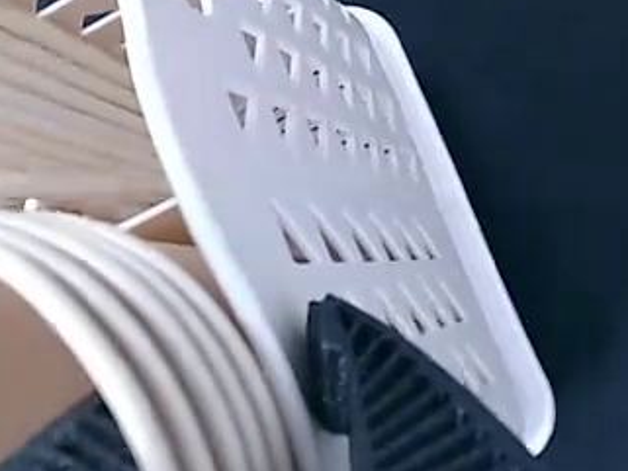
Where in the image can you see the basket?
(358, 161)

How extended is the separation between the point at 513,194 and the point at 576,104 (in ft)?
0.118

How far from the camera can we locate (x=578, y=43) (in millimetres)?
288

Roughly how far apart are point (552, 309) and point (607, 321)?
0.018m

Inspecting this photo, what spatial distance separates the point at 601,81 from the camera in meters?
0.288

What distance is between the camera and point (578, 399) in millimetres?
295

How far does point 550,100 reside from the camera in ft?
0.951

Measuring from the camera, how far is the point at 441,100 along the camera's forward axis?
29.4 cm

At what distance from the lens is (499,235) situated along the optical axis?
0.969 ft

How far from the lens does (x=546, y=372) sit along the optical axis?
0.296m

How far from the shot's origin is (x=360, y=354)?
0.389 feet

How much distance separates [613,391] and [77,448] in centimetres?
23.1

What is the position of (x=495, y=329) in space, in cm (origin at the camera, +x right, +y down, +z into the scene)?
(5.9, 3.0, 28.7)

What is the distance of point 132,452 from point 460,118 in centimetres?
21.5

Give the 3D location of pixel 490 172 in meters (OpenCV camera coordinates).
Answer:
(0.058, -0.021, 0.293)
